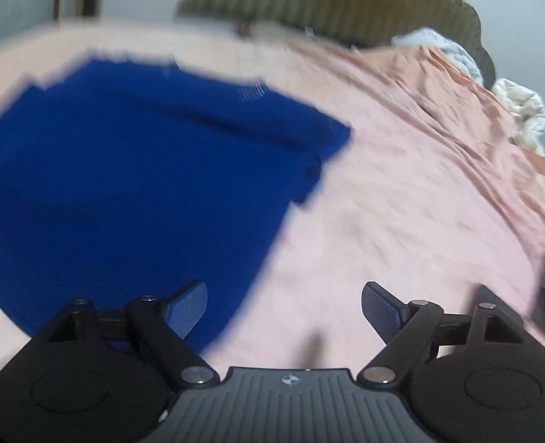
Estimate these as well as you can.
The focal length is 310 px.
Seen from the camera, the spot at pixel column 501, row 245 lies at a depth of 30.8 centimeters.
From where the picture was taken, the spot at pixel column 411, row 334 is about 7.3 centimeters away.
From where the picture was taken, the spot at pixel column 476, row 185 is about 39.1 centimeters away.
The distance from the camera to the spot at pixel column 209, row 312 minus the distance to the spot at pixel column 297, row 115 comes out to -22.8 centimeters.
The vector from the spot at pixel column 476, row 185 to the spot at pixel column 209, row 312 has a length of 41.9 centimeters.
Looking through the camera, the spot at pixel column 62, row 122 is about 27.9 centimeters away.
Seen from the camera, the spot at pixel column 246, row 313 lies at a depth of 18.9 centimeters.
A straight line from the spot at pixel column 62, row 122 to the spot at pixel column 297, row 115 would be 30.5 centimeters long.
